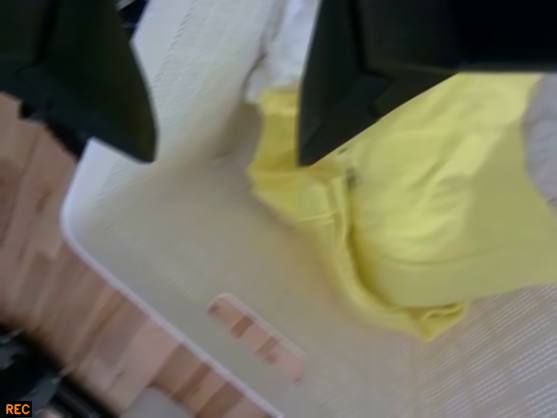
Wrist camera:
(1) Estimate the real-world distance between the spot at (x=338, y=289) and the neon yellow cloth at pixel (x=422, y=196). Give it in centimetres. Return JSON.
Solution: {"estimate_cm": 10.2}
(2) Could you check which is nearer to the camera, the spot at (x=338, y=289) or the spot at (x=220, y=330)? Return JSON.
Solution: {"estimate": "spot at (x=220, y=330)"}
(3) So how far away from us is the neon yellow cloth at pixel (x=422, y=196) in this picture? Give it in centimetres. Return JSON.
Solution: {"estimate_cm": 23.2}
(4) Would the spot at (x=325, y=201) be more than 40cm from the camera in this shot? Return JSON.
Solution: {"estimate": false}
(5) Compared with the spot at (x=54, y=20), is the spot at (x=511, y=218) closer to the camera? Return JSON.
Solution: {"estimate": false}
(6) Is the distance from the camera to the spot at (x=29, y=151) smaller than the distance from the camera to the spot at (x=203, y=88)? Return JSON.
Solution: {"estimate": false}
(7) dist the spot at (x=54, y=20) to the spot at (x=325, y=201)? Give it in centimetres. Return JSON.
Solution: {"estimate_cm": 21.6}
